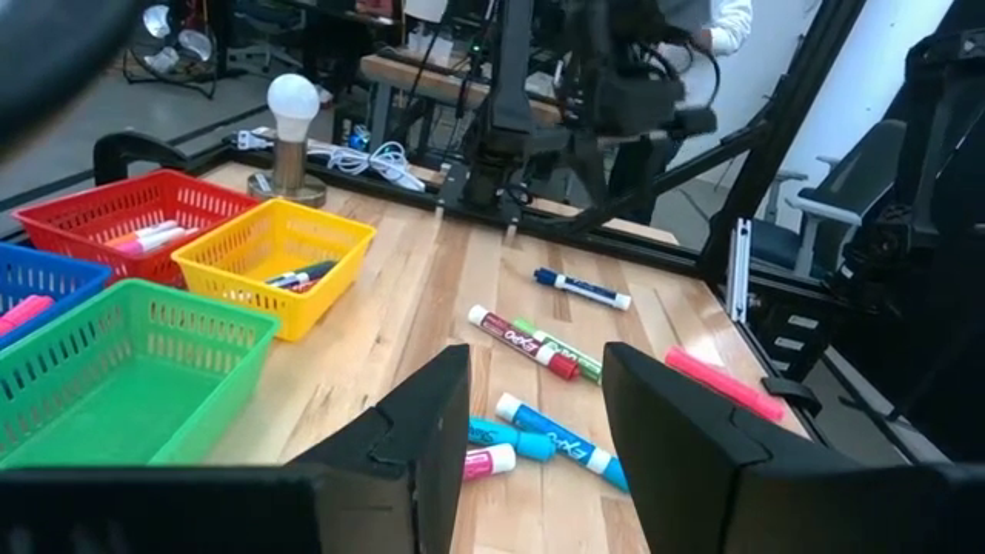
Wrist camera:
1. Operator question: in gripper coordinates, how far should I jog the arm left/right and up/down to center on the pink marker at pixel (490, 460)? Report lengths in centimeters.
left by 1.5cm, down by 17.5cm
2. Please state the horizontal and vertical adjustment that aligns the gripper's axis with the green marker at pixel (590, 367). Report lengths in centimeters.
right by 7.7cm, down by 17.9cm
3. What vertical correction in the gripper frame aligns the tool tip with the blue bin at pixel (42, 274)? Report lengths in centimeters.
down by 5.7cm
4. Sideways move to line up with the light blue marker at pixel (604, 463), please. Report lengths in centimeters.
right by 6.8cm
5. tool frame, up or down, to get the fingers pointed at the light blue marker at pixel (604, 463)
down
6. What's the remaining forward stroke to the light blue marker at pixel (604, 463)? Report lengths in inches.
7.8in
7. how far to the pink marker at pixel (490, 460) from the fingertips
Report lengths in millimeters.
252mm
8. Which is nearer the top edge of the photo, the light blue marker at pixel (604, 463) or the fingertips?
the fingertips
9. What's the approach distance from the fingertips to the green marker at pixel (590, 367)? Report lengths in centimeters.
31.5cm
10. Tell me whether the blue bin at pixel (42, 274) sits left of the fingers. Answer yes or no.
yes
